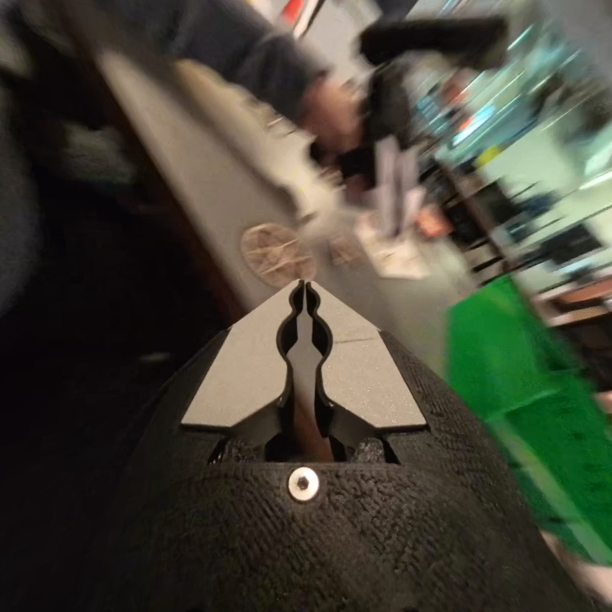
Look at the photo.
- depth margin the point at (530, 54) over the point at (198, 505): 3.98 metres.
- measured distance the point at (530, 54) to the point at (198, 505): 6.64 metres.
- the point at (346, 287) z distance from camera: 0.28 metres.
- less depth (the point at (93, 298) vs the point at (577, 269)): The point at (93, 298).
